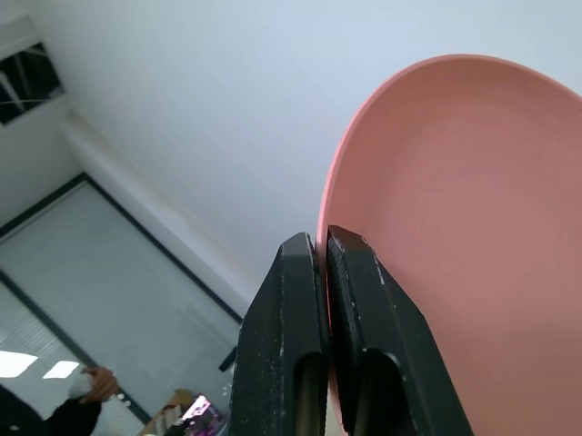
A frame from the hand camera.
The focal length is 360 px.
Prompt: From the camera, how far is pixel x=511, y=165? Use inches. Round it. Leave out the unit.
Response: 6

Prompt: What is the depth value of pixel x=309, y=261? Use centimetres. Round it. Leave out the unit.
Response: 8

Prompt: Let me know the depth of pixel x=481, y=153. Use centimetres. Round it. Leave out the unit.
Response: 14

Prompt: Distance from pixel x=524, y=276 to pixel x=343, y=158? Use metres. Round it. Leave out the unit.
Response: 0.09

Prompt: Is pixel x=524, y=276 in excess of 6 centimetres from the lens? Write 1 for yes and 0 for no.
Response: 1

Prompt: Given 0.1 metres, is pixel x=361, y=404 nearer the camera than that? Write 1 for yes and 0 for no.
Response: 1

